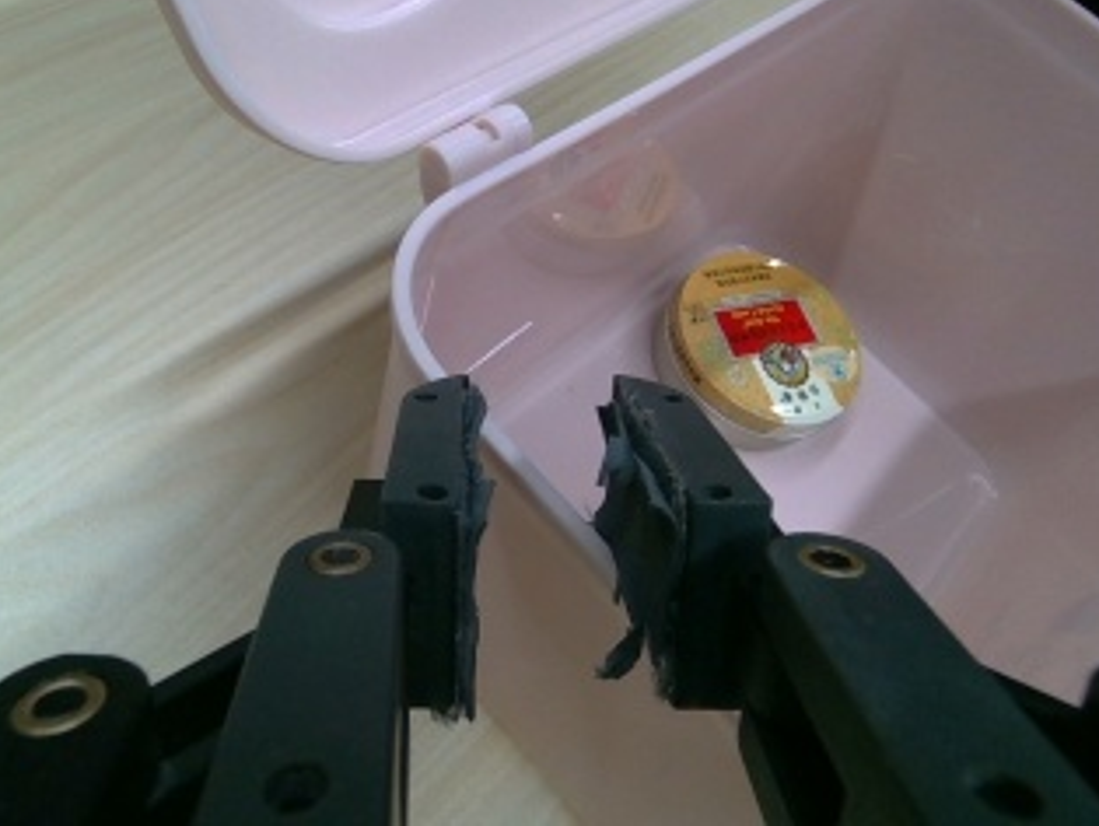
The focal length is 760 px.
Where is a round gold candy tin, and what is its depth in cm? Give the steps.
Pixel: (754, 344)
Endpoints: (684, 280), (835, 416)
Span in the image = sqrt((835 - 684)^2 + (416 - 280)^2) = 203 px
Real span: about 6.5 cm
Distance = focal length * real span / span in the image = 760 * 6.5 / 203 = 24.3 cm
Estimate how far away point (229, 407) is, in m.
0.23
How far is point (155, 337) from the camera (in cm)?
23.8
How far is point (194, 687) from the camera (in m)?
0.07
